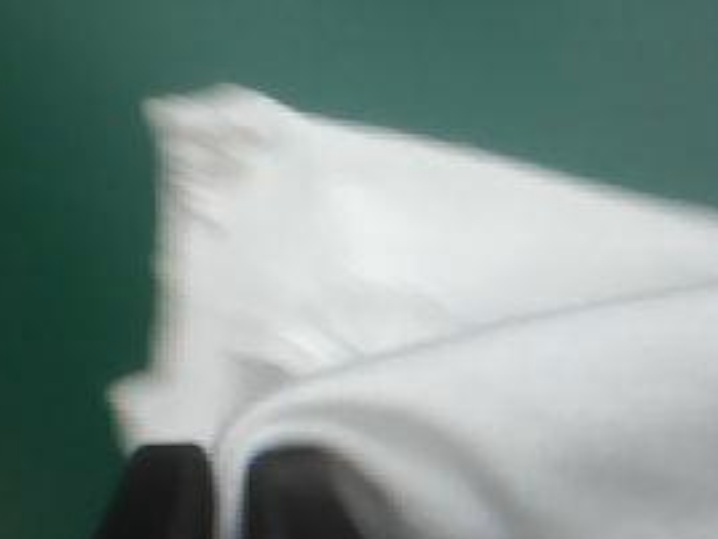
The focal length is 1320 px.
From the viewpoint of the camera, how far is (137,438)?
50.5 centimetres

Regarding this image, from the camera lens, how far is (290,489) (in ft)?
0.346

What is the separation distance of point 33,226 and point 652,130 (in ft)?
0.845

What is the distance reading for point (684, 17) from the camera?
0.513 metres

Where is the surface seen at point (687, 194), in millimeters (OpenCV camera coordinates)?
(116, -27, 486)

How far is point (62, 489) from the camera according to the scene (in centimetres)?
51.3

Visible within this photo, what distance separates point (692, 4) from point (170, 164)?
21.4 centimetres

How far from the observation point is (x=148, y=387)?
0.509 metres

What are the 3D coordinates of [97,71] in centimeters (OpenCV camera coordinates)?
(-11.7, -8.9, 58.4)

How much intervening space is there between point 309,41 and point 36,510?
222 millimetres

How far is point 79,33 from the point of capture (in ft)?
1.955

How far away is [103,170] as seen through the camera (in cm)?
56.3

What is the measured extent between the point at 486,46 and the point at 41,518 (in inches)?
10.05

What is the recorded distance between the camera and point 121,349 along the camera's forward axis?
0.528 metres

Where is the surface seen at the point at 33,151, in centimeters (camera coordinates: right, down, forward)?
(-14.5, -5.2, 57.8)

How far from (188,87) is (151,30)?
38mm

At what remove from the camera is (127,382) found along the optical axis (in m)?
0.518

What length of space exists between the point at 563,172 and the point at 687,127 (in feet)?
0.151
